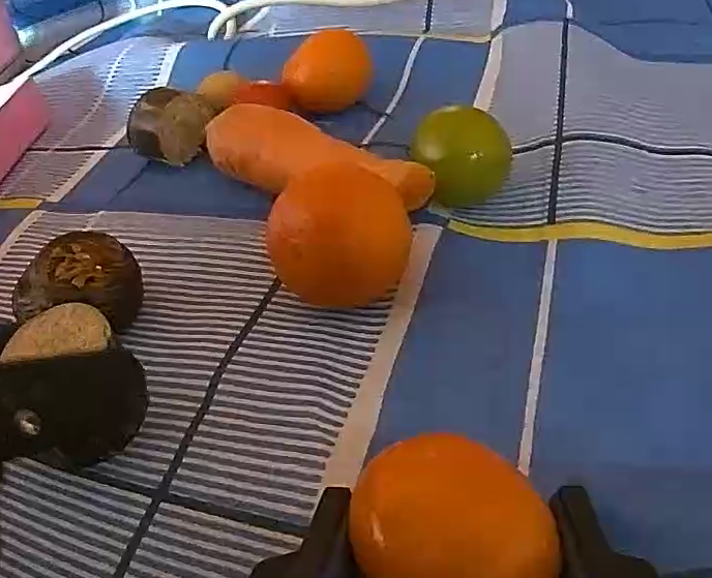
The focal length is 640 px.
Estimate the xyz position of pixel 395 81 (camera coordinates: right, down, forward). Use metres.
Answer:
(0.016, -0.096, 0.284)

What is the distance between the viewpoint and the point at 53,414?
0.376 feet

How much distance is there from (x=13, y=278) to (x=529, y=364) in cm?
18.8

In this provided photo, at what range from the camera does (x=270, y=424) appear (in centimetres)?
14.9

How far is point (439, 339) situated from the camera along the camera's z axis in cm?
16.1

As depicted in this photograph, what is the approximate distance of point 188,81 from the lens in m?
0.316

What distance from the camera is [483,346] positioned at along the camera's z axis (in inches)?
6.19

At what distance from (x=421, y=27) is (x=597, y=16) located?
100 millimetres

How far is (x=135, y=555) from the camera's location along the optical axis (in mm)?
126

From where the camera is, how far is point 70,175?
0.900ft

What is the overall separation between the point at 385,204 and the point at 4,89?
0.895 ft

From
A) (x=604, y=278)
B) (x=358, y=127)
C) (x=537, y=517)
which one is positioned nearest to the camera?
(x=537, y=517)

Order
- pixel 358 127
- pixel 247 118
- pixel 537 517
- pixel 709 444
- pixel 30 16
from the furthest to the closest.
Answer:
pixel 30 16, pixel 358 127, pixel 247 118, pixel 709 444, pixel 537 517

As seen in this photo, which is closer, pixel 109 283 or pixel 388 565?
pixel 388 565

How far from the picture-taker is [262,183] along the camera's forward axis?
224 mm

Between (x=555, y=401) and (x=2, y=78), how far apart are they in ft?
1.524

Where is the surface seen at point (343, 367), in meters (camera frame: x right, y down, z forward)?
(-0.003, 0.020, 0.160)

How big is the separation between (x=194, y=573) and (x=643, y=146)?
20.2 centimetres

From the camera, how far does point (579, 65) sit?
26.4cm

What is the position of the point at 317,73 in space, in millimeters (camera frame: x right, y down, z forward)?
(-18, -92, 263)

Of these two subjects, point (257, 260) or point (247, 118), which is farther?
point (247, 118)

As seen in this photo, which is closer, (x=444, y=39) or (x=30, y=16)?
(x=444, y=39)

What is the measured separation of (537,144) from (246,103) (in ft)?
0.364
